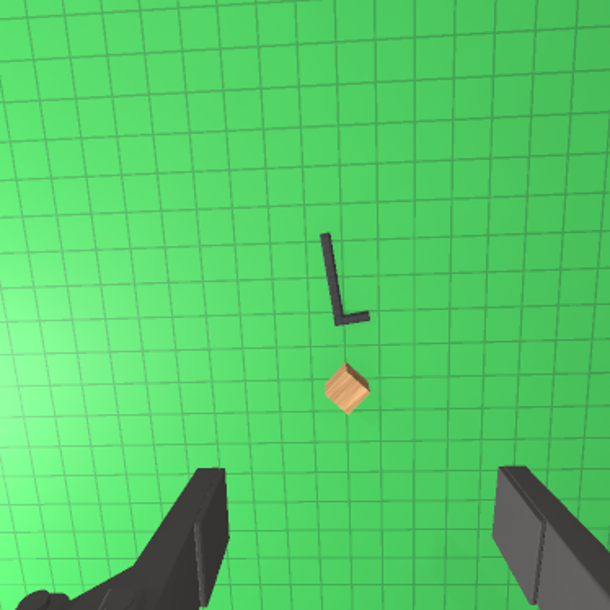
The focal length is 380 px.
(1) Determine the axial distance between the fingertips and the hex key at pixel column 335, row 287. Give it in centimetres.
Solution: 11.0 cm forward.
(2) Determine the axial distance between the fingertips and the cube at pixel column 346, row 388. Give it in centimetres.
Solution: 9.5 cm forward.
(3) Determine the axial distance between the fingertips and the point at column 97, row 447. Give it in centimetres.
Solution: 11.8 cm forward.
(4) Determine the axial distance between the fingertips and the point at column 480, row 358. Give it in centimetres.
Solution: 11.1 cm forward.
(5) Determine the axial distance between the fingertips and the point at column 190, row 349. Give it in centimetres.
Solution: 11.7 cm forward.
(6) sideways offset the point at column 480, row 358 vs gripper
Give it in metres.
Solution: About 0.079 m right, I think.
